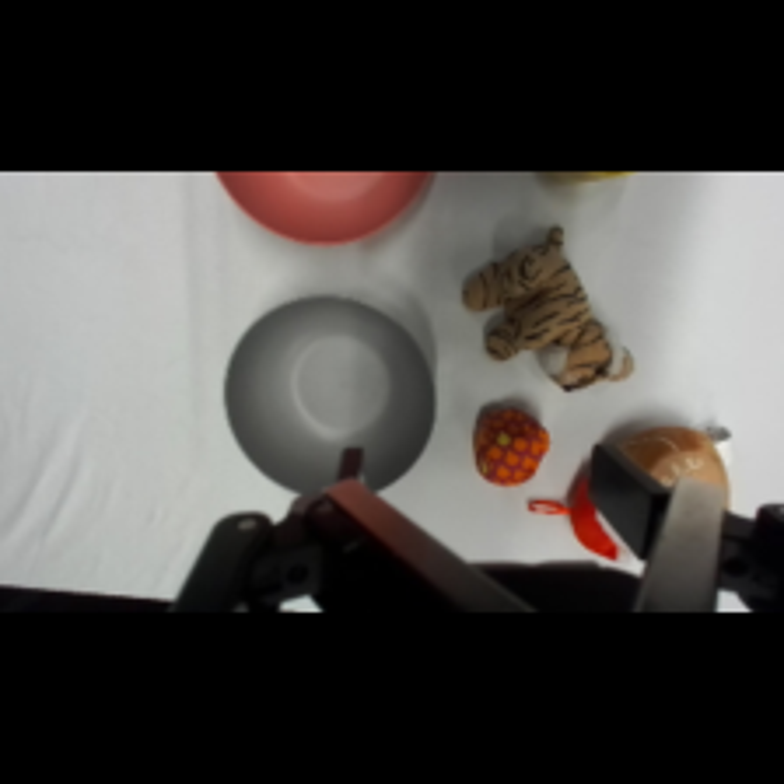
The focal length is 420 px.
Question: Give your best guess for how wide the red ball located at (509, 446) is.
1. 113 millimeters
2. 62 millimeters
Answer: 2. 62 millimeters

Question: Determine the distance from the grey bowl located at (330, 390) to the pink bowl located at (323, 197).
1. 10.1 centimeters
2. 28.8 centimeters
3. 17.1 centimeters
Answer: 3. 17.1 centimeters

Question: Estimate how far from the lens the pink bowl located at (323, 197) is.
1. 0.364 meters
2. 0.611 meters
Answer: 1. 0.364 meters

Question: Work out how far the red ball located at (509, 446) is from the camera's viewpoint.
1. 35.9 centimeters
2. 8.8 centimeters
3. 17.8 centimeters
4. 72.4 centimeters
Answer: 1. 35.9 centimeters

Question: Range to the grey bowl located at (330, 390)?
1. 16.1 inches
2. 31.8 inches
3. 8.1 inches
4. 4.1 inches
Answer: 1. 16.1 inches

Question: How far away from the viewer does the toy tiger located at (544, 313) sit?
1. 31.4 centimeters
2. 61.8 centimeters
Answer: 1. 31.4 centimeters

